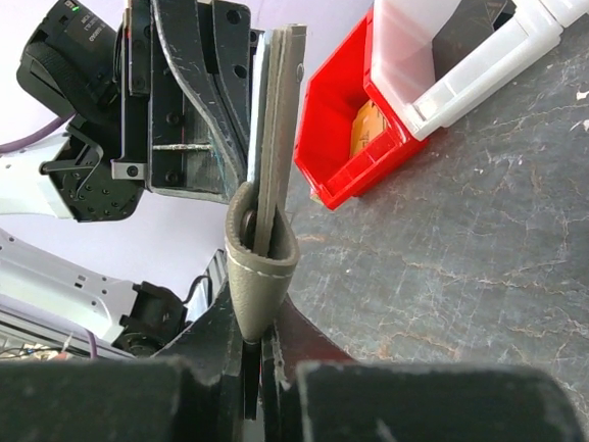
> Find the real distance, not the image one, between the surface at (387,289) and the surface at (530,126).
~156 millimeters.
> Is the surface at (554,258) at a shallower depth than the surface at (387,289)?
Yep.
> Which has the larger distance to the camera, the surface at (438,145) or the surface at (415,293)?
The surface at (438,145).
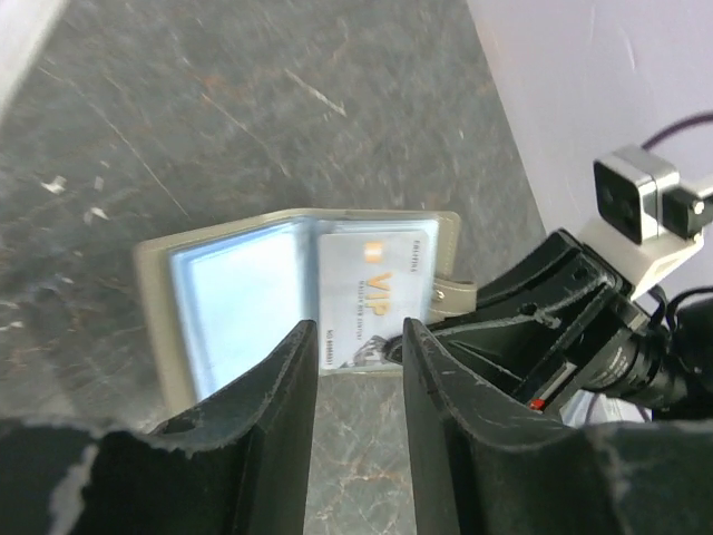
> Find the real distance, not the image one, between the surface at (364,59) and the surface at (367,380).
~310 millimeters.
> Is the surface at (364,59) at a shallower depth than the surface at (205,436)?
Nope.
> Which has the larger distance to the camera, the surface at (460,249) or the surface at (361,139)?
The surface at (460,249).
